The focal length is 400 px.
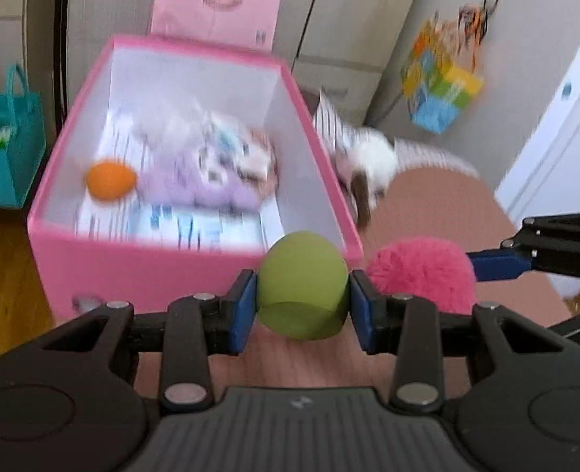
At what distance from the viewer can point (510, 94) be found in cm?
79.2

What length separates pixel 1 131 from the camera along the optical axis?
2.631 feet

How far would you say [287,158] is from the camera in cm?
38.8

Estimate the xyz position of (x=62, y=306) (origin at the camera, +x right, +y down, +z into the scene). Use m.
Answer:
(-0.149, 0.051, 0.228)

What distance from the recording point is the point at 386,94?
1314 millimetres

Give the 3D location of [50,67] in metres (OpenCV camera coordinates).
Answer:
(-0.840, -0.553, 1.093)

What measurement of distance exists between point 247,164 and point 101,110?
0.173 m

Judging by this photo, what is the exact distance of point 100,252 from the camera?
0.648 feet

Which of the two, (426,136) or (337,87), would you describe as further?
(337,87)

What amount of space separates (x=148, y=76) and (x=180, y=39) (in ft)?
1.742

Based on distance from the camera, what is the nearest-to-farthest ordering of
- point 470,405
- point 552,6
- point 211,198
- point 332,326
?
1. point 470,405
2. point 332,326
3. point 211,198
4. point 552,6

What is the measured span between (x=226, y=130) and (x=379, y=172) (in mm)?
177

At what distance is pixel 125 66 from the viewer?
385mm

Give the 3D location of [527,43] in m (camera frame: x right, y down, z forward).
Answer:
(0.558, -0.431, 0.722)

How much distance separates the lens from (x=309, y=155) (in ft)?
1.120

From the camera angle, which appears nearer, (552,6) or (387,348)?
(387,348)

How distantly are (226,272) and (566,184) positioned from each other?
1.033m

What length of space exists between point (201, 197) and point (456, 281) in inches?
9.78

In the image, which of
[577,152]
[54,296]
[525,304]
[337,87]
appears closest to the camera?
[54,296]

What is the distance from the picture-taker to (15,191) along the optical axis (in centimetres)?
80.1

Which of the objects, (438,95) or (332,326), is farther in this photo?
(438,95)

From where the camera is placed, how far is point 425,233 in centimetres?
46.3

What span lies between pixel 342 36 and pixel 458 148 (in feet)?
1.676
